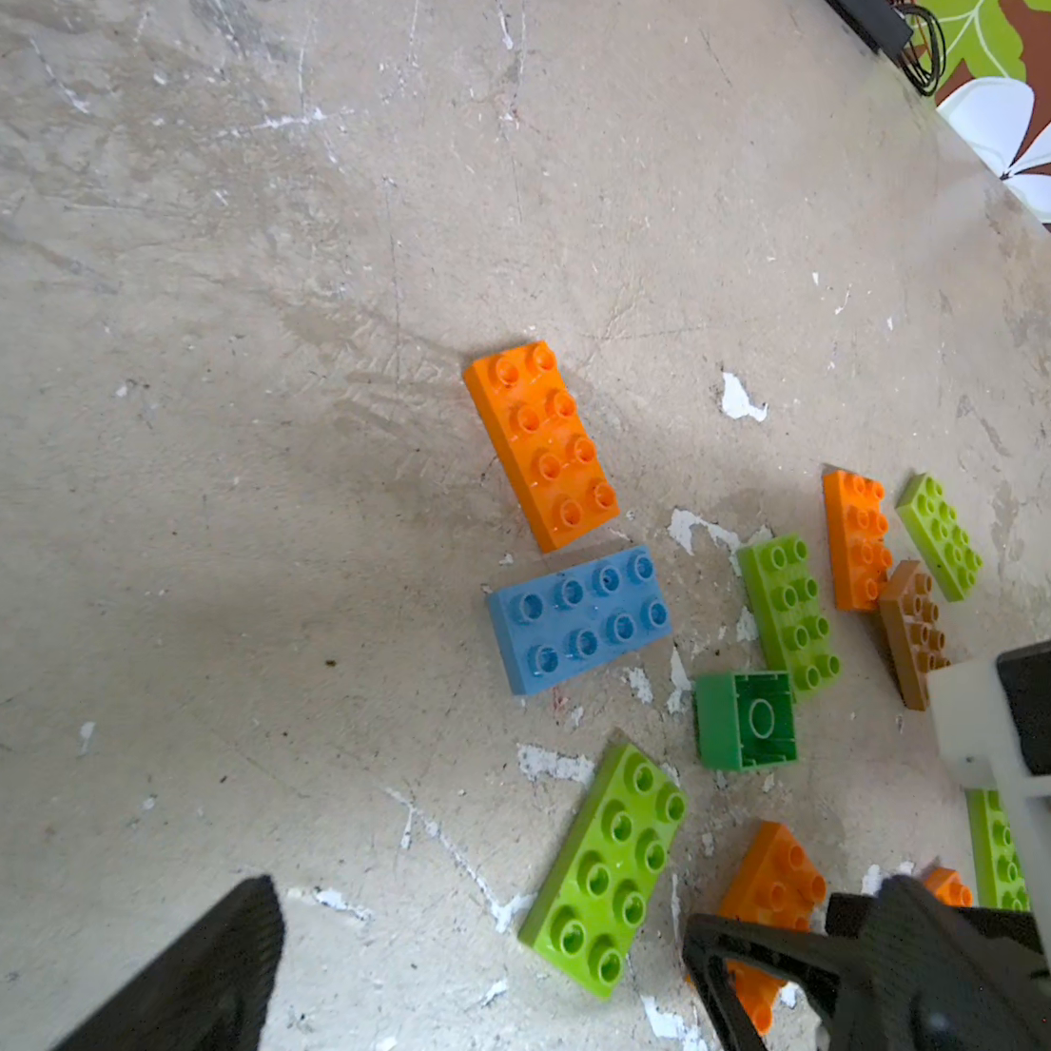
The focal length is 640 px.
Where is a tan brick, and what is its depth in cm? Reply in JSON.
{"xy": [914, 630], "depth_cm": 30.1}
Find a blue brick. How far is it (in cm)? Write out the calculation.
Location: (578, 621)
Endpoints: (565, 569), (596, 665)
Size in the image = √((596 − 565)² + (665 − 569)²) = 101 px
Physical size ≈ 3.0 cm
Depth = focal length × physical size ÷ size in the image = 640 × 3.0 ÷ 101 = 19.0 cm
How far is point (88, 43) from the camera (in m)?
0.17
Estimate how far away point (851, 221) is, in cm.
38.7
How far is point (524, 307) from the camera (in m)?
0.23
